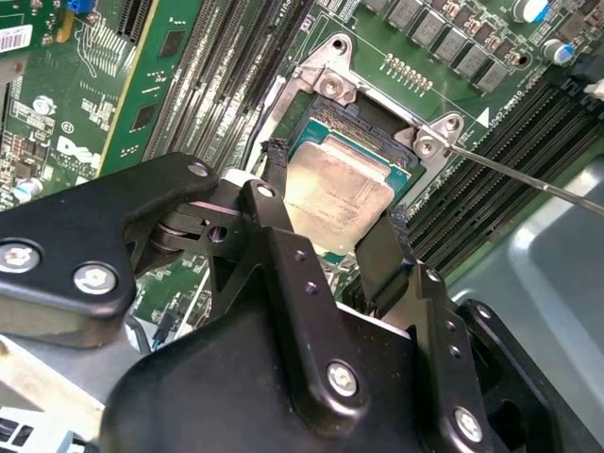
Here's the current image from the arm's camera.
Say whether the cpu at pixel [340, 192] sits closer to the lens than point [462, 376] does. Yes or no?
No
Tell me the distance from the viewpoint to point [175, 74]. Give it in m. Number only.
0.142
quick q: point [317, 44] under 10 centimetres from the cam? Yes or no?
No
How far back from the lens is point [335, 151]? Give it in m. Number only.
0.137
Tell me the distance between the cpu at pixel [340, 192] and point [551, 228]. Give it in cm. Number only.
10.4
